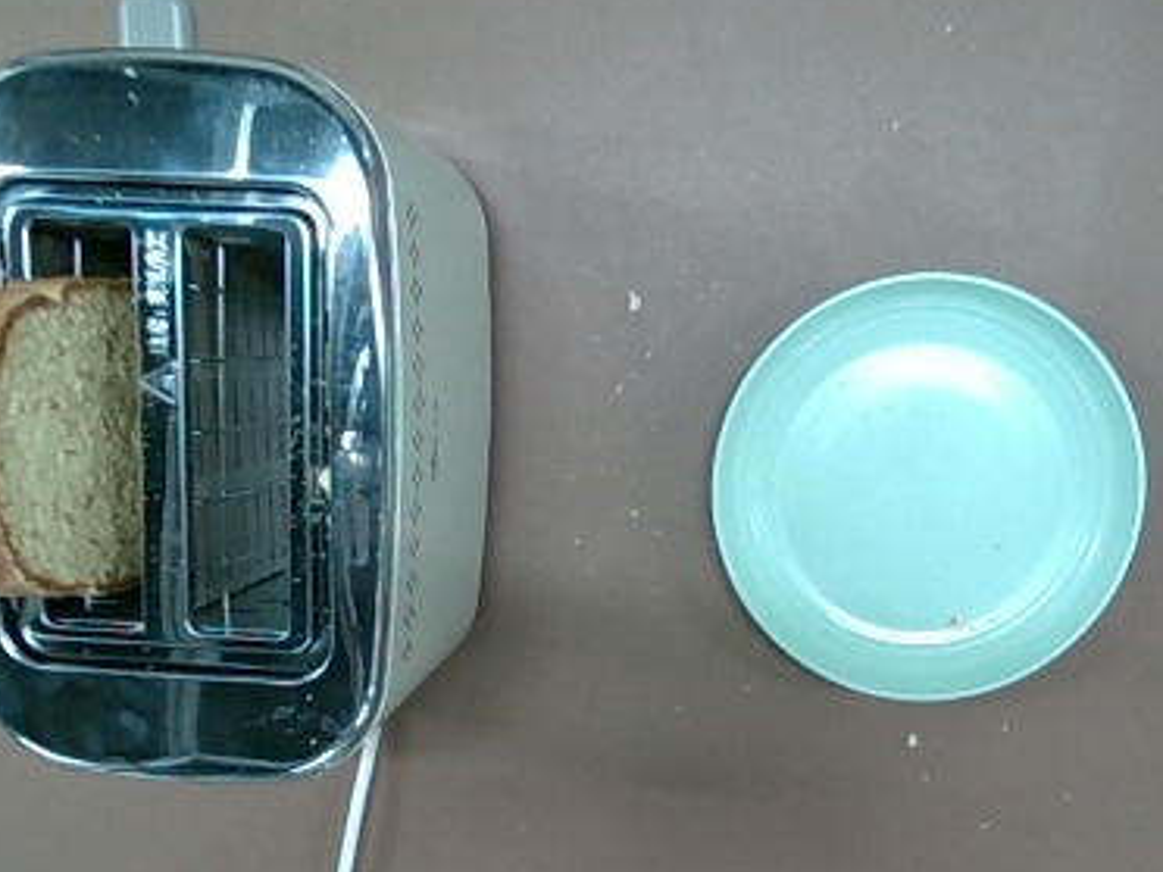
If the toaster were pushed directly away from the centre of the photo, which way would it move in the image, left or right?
left
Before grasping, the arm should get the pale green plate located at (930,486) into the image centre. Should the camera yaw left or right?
right
